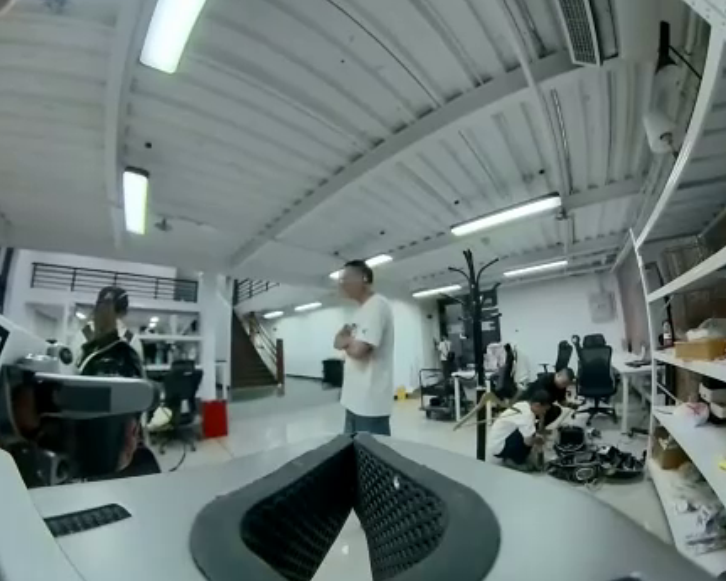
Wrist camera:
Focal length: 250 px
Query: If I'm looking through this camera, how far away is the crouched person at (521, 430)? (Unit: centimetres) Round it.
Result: 185
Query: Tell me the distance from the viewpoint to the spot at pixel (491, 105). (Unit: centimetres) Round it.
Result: 139
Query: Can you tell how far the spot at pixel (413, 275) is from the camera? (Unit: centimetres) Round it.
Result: 594
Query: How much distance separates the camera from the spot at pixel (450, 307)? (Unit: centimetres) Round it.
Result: 556
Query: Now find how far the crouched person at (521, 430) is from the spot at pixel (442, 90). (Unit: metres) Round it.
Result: 2.76
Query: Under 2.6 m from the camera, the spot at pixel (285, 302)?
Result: No
